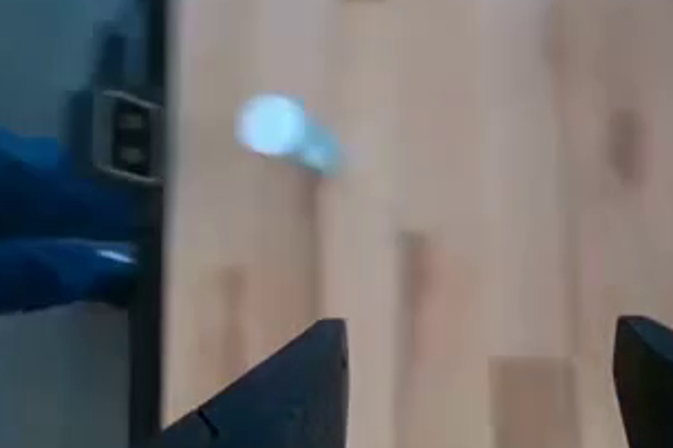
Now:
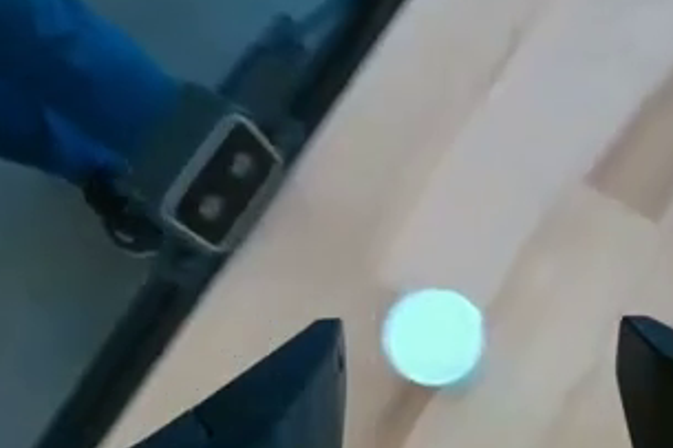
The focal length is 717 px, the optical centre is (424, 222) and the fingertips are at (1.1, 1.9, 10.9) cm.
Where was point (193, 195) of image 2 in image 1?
[115, 150]
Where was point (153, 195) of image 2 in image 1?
[89, 162]
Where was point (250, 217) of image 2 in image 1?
[158, 153]
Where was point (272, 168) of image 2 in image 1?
[154, 116]
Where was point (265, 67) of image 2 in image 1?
[110, 57]
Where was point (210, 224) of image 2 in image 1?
[136, 165]
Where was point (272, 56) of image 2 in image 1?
[110, 49]
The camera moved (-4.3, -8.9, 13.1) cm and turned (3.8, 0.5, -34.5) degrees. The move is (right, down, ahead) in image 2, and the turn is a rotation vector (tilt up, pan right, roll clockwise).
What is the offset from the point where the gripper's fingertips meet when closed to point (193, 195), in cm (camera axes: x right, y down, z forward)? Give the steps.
Same point in image 1: (115, 150)
Lens distortion: small
Without the rotation = (115, 150) rotated by (-3.8, -0.5, 34.5) degrees = (192, 32)
Disparity in y = 32 - 195 = -163 px
Pixels from centre = 32 - 222 = -190 px
Depth = (focal length * move down - pixels from centre * move ahead) / disparity = (717 * (-8.9) - (-190) * 13.1) / (-163) = (-6381.3 - (-2489)) / (-163) = -3892.3 / (-163) = 23.9 cm
Right of the camera = (x - centre x) * depth / focal length = (193 - 424) * 23.9 / 717 = -7.7 cm
Down from the camera = (y - centre y) * depth / focal length = (195 - 222) * 23.9 / 717 = -0.9 cm
From the fingertips = (right, down, depth) - fingertips = (-7.7, -0.9, 23.9) - (1.1, 1.9, 10.9) = (-8.8, -2.8, 13.0) cm
Between the fingers? no
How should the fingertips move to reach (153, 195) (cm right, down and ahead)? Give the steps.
Same point in image 1: (89, 162)
Lens distortion: small
Without the rotation = (89, 162) rotated by (-3.8, -0.5, 34.5) degrees = (164, 28)
Disparity in y = 28 - 195 = -167 px
Pixels from centre = 28 - 222 = -194 px
Depth = (focal length * move down - pixels from centre * move ahead) / disparity = (717 * (-8.9) - (-194) * 13.1) / (-167) = (-6381.3 - (-2541.4)) / (-167) = -3839.9 / (-167) = 23.0 cm
Right of the camera = (x - centre x) * depth / focal length = (153 - 424) * 23.0 / 717 = -8.7 cm
Down from the camera = (y - centre y) * depth / focal length = (195 - 222) * 23.0 / 717 = -0.9 cm
From the fingertips = (right, down, depth) - fingertips = (-8.7, -0.9, 23.0) - (1.1, 1.9, 10.9) = (-9.8, -2.8, 12.1) cm
Between the fingers? no
